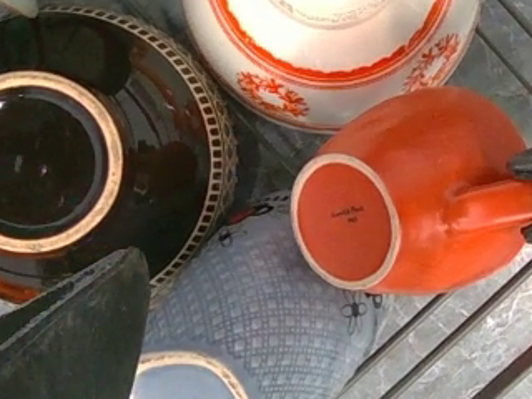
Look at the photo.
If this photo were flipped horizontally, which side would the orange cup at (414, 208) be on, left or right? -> Left.
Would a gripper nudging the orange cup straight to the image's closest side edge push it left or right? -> Right.
